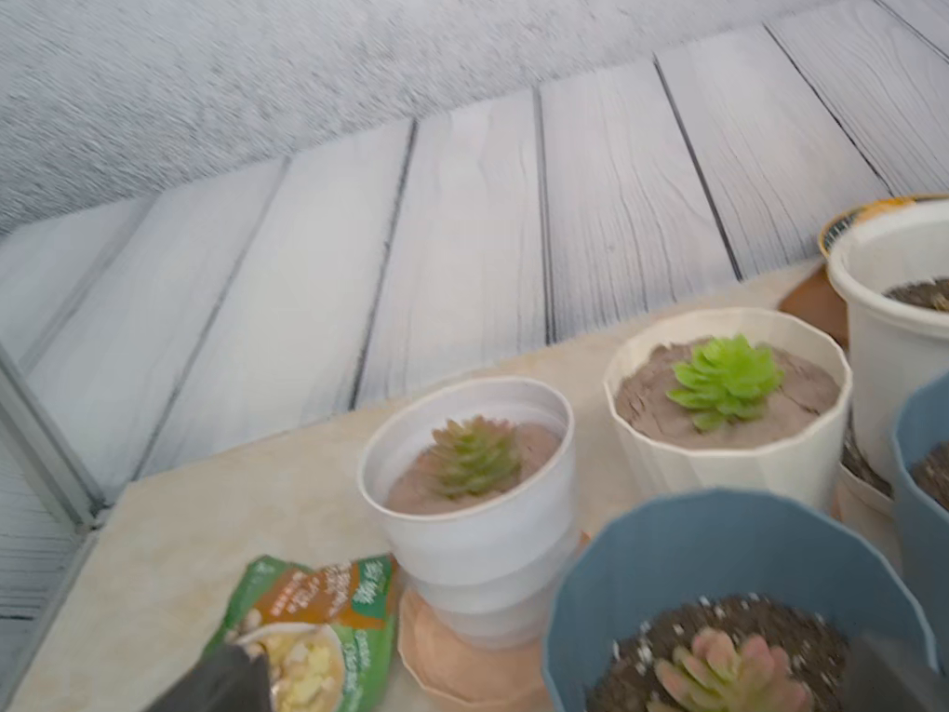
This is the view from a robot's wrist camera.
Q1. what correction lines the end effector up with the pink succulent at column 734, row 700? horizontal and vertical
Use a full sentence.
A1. To face the pink succulent at column 734, row 700 head-on, the hand should translate 7.5 centimeters to the right and 14.6 centimeters down.

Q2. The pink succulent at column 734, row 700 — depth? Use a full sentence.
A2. The depth of the pink succulent at column 734, row 700 is 23.9 centimeters.

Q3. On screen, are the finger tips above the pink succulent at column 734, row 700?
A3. Yes.

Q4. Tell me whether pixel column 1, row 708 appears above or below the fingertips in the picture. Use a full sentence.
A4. In the picture, pixel column 1, row 708 is below the fingertips.

